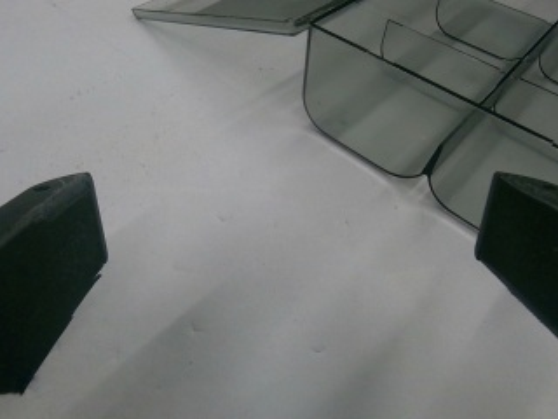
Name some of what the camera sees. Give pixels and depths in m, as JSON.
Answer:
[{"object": "box", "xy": [389, 112], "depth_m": 0.150}]

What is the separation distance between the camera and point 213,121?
0.168 metres

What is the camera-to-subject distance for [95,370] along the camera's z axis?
4.10 inches

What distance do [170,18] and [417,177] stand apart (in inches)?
6.39

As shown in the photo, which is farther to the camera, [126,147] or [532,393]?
[126,147]

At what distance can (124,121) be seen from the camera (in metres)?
0.164

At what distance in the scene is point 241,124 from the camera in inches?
6.63

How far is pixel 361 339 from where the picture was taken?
0.115 metres

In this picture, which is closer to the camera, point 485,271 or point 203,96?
point 485,271

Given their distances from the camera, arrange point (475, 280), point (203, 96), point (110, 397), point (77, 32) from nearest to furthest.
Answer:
point (110, 397), point (475, 280), point (203, 96), point (77, 32)

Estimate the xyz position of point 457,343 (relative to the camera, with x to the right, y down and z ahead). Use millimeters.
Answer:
(55, 41, 117)

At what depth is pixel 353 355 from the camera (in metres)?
0.112

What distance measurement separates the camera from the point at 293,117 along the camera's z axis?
0.570 ft

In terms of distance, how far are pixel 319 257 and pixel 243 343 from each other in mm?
39

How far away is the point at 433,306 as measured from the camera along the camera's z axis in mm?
124

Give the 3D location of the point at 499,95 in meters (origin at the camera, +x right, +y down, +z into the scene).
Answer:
(0.108, -0.056, 0.187)

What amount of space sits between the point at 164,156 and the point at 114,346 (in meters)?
0.076

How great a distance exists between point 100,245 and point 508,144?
162 millimetres
